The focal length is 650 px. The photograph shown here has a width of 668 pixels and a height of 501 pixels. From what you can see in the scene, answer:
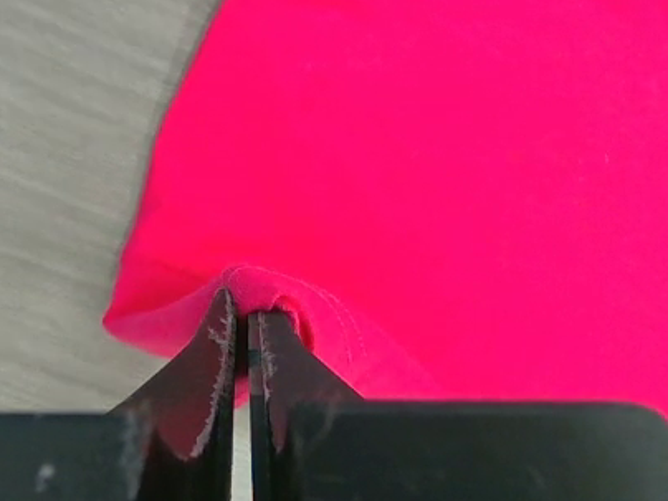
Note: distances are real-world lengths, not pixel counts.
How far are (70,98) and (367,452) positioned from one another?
0.283m

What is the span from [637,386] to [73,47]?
1.080 ft

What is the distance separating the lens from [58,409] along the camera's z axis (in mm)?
260

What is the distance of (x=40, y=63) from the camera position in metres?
0.275

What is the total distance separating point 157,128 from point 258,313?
185 millimetres

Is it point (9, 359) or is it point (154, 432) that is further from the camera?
point (9, 359)

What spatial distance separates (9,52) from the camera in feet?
0.890

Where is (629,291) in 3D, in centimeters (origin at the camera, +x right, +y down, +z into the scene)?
(15.6, 2.2, 36.3)

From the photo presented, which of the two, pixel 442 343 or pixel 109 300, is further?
pixel 442 343

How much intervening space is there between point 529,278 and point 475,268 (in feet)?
0.104

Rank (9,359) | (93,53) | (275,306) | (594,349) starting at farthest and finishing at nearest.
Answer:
1. (594,349)
2. (93,53)
3. (9,359)
4. (275,306)

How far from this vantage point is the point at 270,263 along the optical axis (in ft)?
0.966

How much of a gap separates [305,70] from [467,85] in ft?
0.293

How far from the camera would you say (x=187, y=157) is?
289 millimetres

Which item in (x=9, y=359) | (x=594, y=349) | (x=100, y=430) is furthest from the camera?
(x=594, y=349)

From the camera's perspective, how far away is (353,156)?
31.0cm

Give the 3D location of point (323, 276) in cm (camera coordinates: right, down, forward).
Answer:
(-0.6, 1.2, 30.4)

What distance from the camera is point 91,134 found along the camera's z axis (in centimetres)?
27.9

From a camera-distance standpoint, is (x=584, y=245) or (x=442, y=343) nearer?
(x=442, y=343)

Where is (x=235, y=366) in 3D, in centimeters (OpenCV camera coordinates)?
(-1.5, 1.8, 10.0)

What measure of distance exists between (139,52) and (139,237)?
0.088 metres

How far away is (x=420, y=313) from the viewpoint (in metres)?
0.320

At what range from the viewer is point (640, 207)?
0.373 metres
